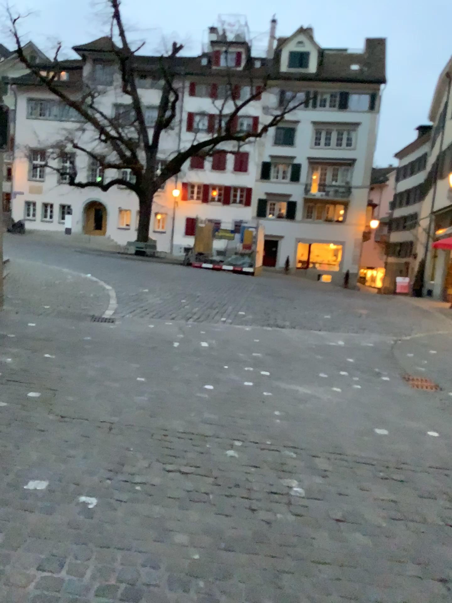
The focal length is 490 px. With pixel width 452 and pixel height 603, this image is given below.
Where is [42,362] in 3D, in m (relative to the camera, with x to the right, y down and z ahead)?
(-1.78, 0.66, 4.82)

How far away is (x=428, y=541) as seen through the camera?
98.7 inches

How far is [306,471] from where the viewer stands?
125 inches

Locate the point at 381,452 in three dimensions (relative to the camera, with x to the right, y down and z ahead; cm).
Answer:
(116, 117, 367)

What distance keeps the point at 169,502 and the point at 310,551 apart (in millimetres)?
750

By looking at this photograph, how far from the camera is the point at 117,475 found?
2787mm

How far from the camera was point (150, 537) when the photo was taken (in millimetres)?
2250

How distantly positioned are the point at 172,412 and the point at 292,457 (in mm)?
1070

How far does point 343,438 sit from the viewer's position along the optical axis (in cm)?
387

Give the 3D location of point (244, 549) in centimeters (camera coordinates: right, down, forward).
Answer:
(9, 116, 226)

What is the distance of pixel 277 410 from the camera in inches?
172

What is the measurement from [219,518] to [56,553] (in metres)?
0.80

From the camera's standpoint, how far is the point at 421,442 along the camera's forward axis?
13.1 ft

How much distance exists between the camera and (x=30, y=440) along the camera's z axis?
10.2 ft

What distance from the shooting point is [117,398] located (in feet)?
13.5

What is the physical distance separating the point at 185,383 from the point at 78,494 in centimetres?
226
